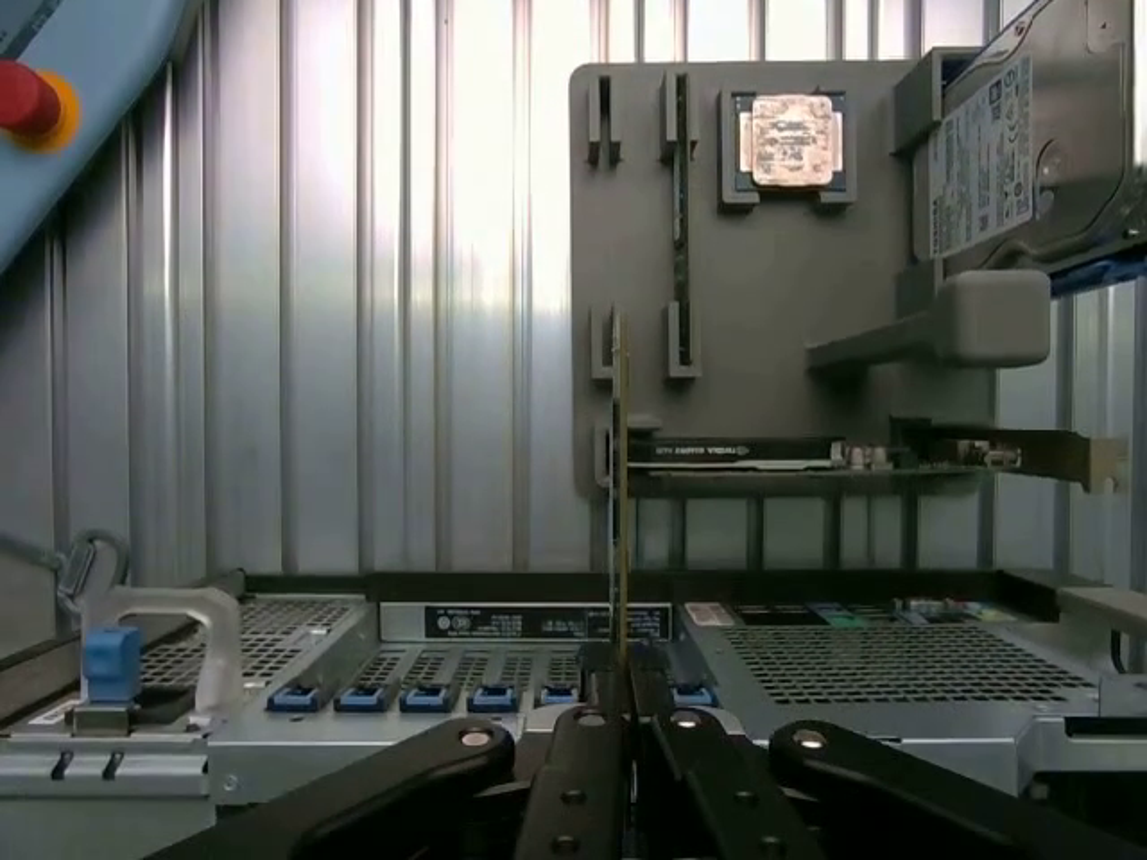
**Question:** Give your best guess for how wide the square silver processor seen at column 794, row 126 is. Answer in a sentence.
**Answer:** The square silver processor seen at column 794, row 126 is approximately 1.6 inches in width.

